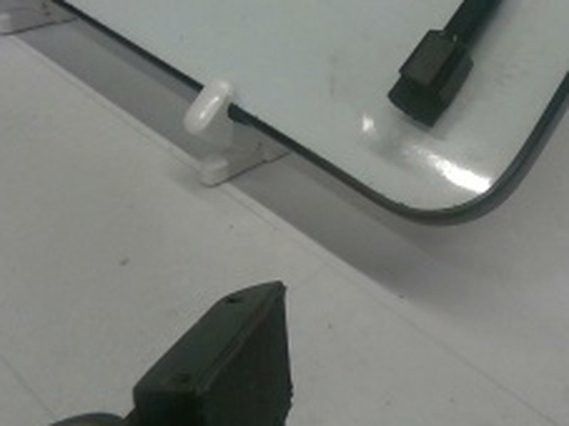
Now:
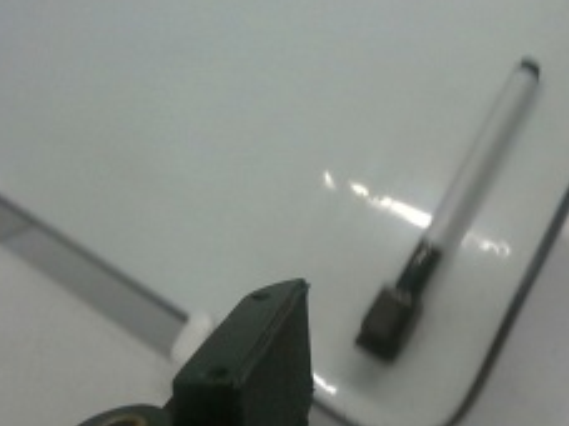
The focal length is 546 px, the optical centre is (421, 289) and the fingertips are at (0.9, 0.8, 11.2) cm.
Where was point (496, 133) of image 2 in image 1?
out of view
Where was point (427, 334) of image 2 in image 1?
[474, 97]
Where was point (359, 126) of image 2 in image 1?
out of view
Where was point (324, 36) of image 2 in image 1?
out of view
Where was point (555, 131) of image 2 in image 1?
out of view
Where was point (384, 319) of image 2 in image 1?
[429, 61]
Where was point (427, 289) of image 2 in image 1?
[479, 43]
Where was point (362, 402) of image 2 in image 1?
[390, 169]
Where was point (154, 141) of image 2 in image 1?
out of view
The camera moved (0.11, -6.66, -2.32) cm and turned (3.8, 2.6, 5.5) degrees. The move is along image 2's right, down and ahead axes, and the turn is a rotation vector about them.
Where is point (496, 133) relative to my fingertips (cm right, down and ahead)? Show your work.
Same point in image 1: out of view, so can't triangulate
Estimated depth ≈ 20.0 cm
Right of the camera = (x - centre x) * depth / focal length = (496 - 421) * 20.0 / 546 = 2.7 cm
Down from the camera = (y - centre y) * depth / focal length = (133 - 289) * 20.0 / 546 = -5.7 cm
From the fingertips = (right, down, depth) - fingertips = (2.7, -5.7, 20.0) - (0.9, 0.8, 11.2) = (1.8, -6.5, 8.8) cm
Would closing now pinch that exact spot? no
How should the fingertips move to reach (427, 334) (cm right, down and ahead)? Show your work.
Same point in image 1: (474, 97)
Lens distortion: small
Corrected for the turn = (474, 97) rotated by (-3.8, -2.6, -5.5) degrees = (432, 134)
Disparity in y = 134 - 334 = -200 px
Pixels from centre = 134 - 289 = -155 px
Depth = (focal length * move down - pixels from centre * move ahead) / disparity = (546 * (-6.66) - (-155) * (-2.32)) / (-200) = (-3636.36 - 359.6) / (-200) = -3995.96 / (-200) = 20.0 cm
Right of the camera = (x - centre x) * depth / focal length = (427 - 421) * 20.0 / 546 = 0.2 cm
Down from the camera = (y - centre y) * depth / focal length = (334 - 289) * 20.0 / 546 = 1.6 cm
From the fingertips = (right, down, depth) - fingertips = (0.2, 1.6, 20.0) - (0.9, 0.8, 11.2) = (-0.7, 0.8, 8.8) cm
Would closing now pinch that exact spot? no
